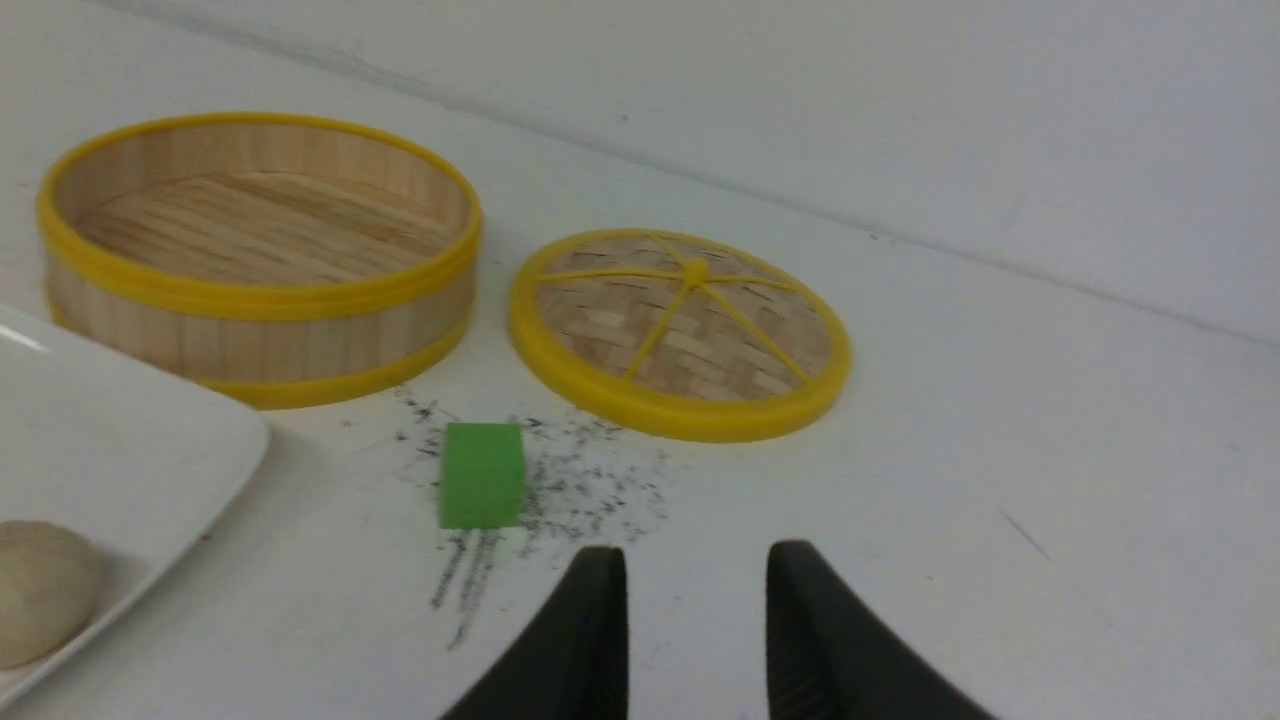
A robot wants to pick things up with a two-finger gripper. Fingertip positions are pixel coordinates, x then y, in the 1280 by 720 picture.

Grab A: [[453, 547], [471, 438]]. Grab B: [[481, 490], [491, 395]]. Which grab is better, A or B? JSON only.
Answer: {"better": "A", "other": "finger_hits_object"}

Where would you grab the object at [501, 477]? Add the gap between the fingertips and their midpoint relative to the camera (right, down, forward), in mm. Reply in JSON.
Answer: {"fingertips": [[414, 489], [540, 489]], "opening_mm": 57, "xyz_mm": [-84, 52, 418]}

